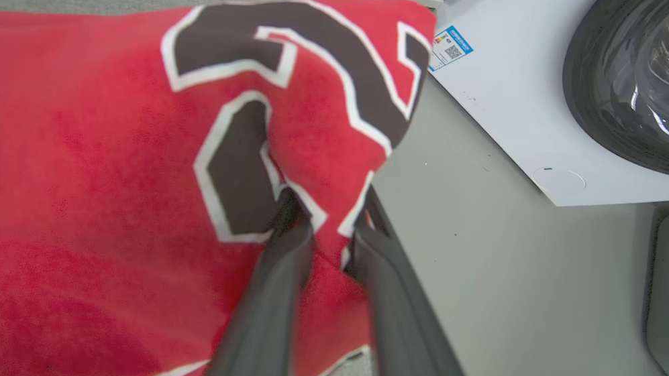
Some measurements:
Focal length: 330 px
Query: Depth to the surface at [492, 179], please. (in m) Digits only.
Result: 0.664
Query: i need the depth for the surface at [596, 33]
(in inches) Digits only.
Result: 17.7
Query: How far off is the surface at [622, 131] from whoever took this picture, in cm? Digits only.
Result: 49.4
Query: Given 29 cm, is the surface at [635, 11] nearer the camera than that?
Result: Nope
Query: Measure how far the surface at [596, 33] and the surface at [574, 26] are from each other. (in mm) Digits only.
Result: 33
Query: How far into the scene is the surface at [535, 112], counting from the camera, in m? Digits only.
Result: 0.580
